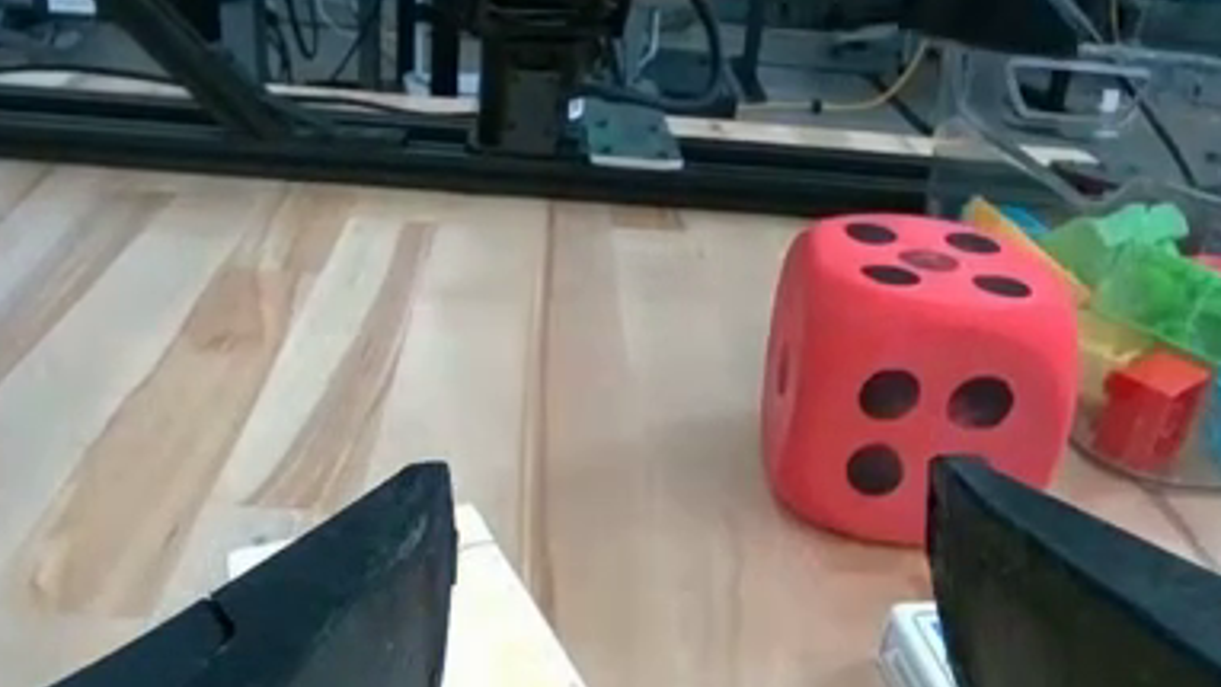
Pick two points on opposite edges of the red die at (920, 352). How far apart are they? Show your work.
Physical span ≈ 10.5 cm
Edge pixels: (920, 215), (920, 544)
Apparent span = 544 − 215 = 329 px
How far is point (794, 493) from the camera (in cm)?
31.9
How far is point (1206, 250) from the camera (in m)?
0.34
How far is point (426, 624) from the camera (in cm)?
9.2
